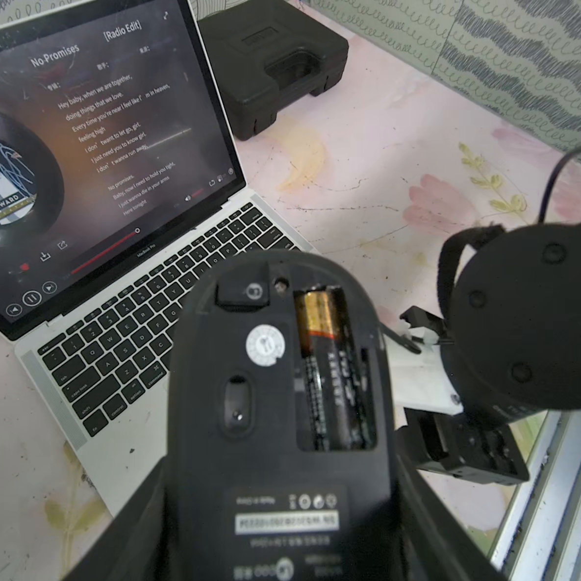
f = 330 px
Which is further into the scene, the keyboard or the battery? keyboard
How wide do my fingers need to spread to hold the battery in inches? 0.5
